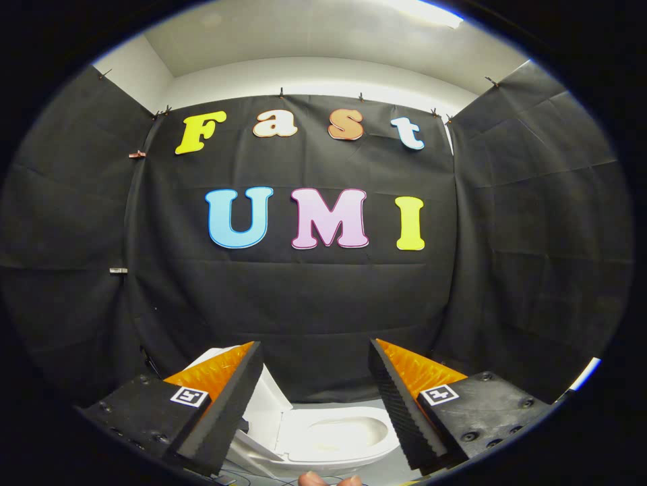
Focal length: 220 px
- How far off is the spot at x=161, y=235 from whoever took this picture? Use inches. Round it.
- 35 in.
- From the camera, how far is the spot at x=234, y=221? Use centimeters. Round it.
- 95 cm.
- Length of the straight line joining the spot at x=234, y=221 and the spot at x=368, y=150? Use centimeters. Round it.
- 82 cm.
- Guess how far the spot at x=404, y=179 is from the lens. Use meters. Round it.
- 1.10 m.
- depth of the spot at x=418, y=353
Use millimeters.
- 1068 mm.
